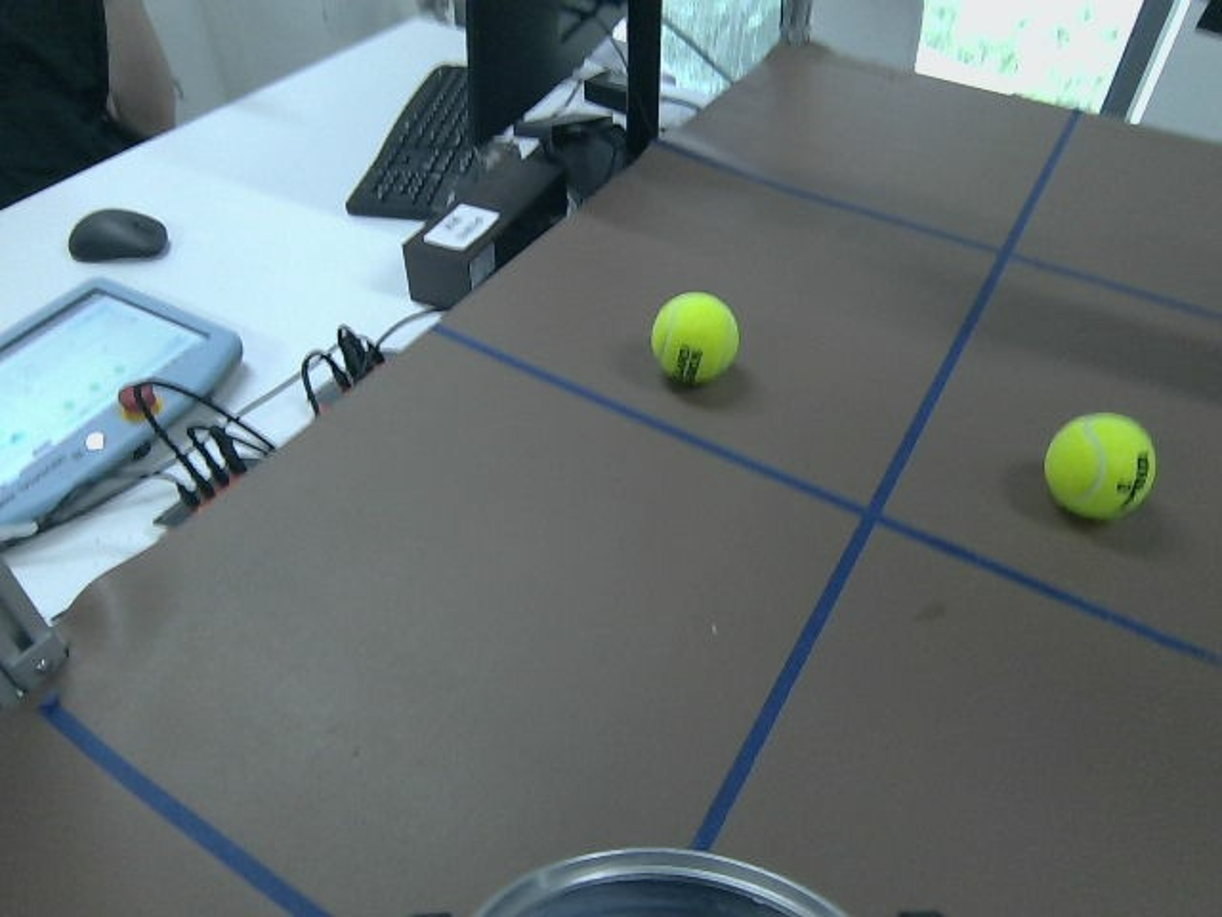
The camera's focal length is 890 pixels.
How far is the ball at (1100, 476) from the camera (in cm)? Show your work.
Physical size: about 7.2 cm
Edge pixels: (1100, 413), (1100, 518)
Apparent size = 518 - 413 = 105 px
Depth = focal length * physical size / apparent size = 890 * 7.2 / 105 = 61.0 cm
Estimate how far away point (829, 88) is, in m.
1.15
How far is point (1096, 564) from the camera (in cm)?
60.1
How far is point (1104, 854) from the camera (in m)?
0.46
